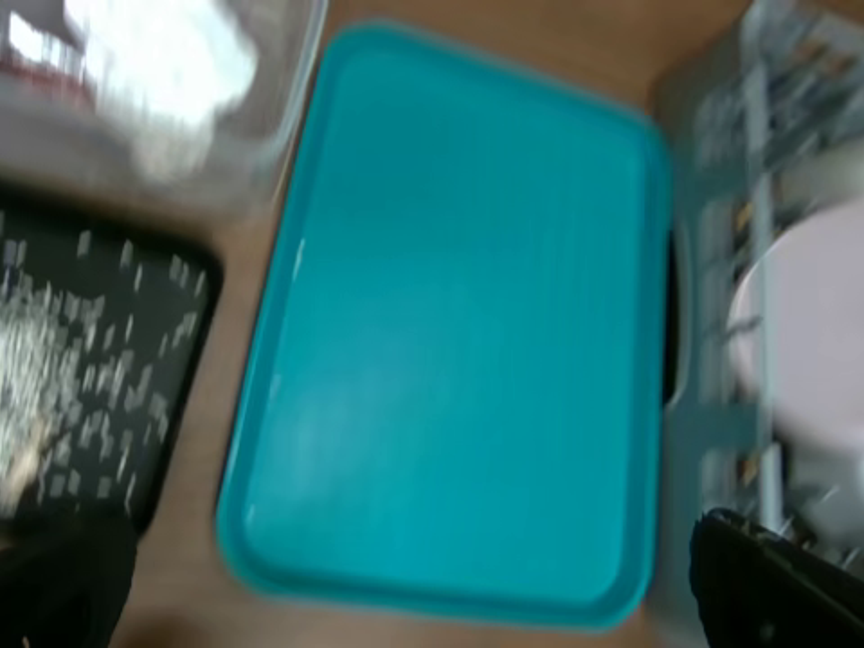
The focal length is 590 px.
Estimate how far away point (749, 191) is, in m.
0.42
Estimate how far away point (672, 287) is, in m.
0.48
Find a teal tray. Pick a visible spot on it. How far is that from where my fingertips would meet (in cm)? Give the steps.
Where the fingertips would meet: at (410, 533), depth ≈ 9.5 cm
Teal tray: at (440, 485), depth ≈ 39.9 cm
Forward = object depth − fingertip depth = 39.9 − 9.5 = 30.4 cm
Right of the fingertips ≈ 1.7 cm
Down from the fingertips ≈ 7.4 cm
Total distance = √(forward² + right² + down²) = √(30.4² + 1.7² + 7.4²) = 31.3 cm
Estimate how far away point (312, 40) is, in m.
0.33
